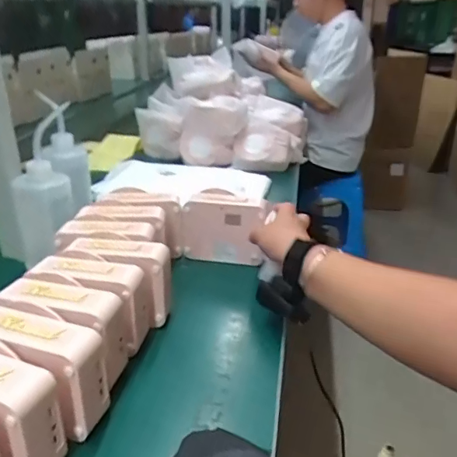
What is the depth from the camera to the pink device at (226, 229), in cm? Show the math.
Opposite edges: (182, 208), (272, 207)
Real size across the view ≈ 13.7 cm
Apparent size = √((272 − 182)² + (208 − 207)²) = 90 px
Focal length ≈ 470 px
Depth = focal length × real size ÷ apparent size = 470 × 13.7 ÷ 90 = 71.5 cm
